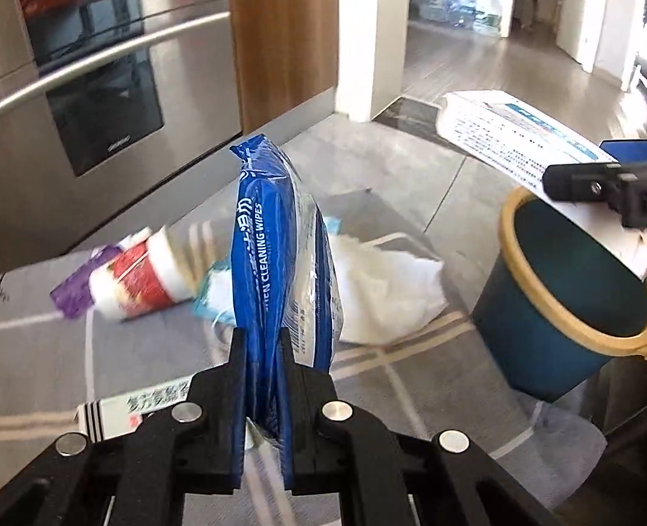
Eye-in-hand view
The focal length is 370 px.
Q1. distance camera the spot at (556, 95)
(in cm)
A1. 156.8cm.

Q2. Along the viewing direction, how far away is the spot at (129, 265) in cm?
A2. 27.4cm.

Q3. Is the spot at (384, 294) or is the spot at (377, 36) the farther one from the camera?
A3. The spot at (377, 36).

